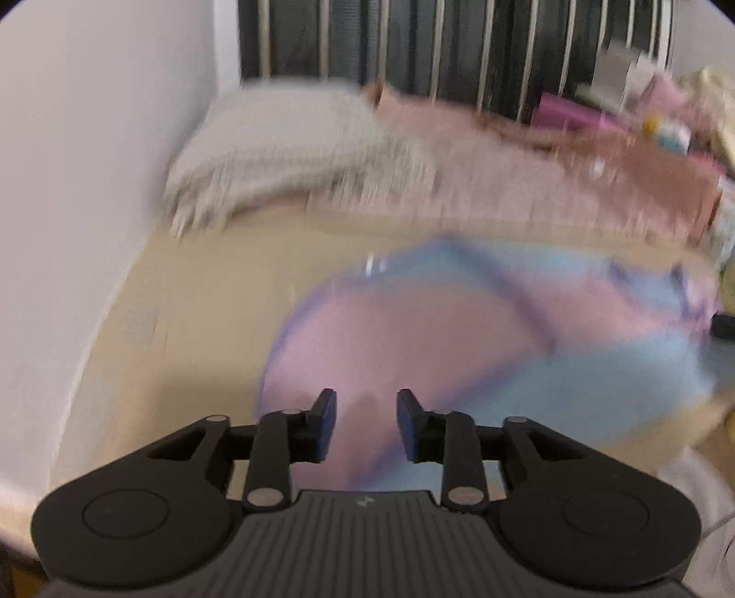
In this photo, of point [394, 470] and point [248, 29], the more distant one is point [248, 29].
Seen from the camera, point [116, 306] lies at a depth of 27.2 centimetres.
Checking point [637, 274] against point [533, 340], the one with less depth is point [533, 340].
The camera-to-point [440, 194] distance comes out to 41.8 centimetres.
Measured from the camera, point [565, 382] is 22.2 centimetres away.
